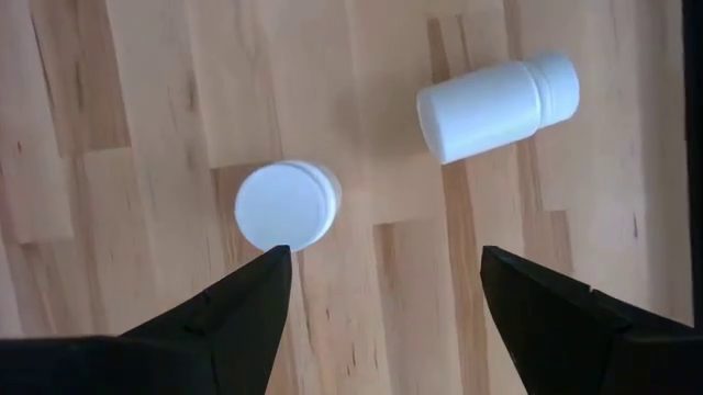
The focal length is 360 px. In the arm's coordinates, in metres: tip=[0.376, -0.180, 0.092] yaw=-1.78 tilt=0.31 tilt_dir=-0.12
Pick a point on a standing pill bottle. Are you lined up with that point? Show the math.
Standing pill bottle: at (287, 205)
Where the gripper would land: (381, 222)
Gap right in the image ≈ -0.039 m
Gap up in the image ≈ 0.014 m
Image right, in the arm's axes = (cos(yaw), sin(yaw)) = (cos(-1.78), sin(-1.78)) = (-0.208, -0.978)
Image up, in the arm's axes = (-sin(yaw), cos(yaw)) = (0.978, -0.208)
Move = gap right · image right + gap up · image up = -0.039 · (-0.208, -0.978) + 0.014 · (0.978, -0.208) = (0.022, 0.035) m
Goal = tip + move = (0.376, -0.180) + (0.022, 0.035) = (0.398, -0.145) m
Distance to move = √(0.022² + 0.035²) = 0.041 m
Lined up (within 0.02 m)? 0.041 ≥ 0.02, so no
